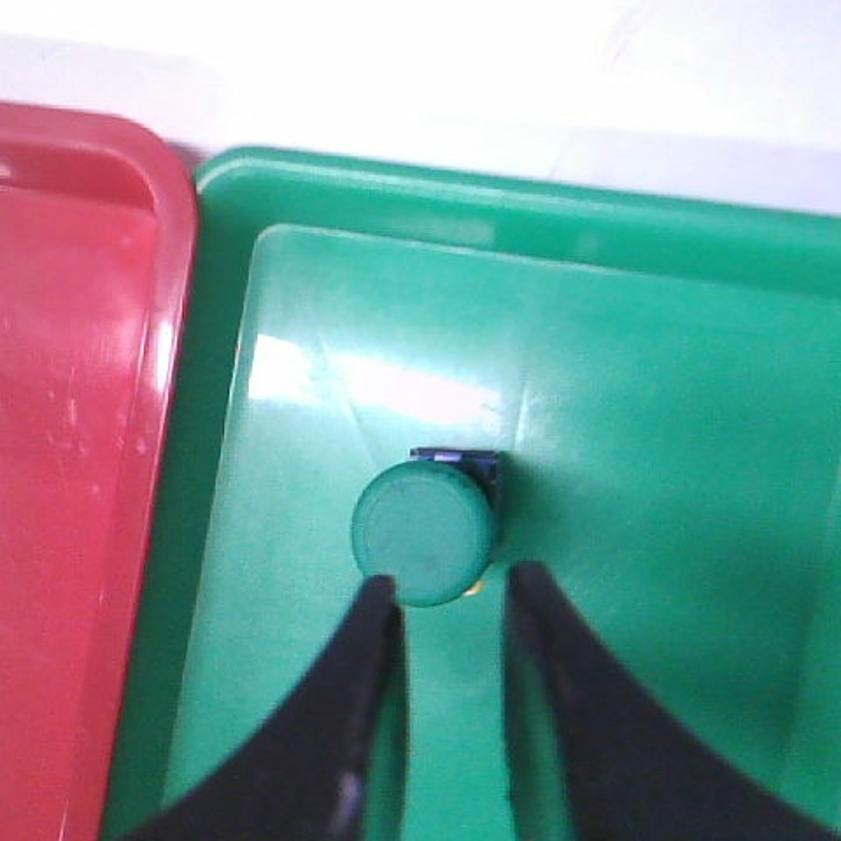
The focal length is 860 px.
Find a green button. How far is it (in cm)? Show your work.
Location: (423, 526)
Edges: (368, 487), (478, 574)
Apparent size = √((478 - 368)² + (574 - 487)²) = 140 px
Actual size ≈ 3.6 cm
Depth = focal length · actual size / apparent size = 860 · 3.6 / 140 = 22.1 cm
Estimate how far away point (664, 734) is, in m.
0.074
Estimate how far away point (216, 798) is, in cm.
6.6
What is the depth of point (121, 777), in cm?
28.8
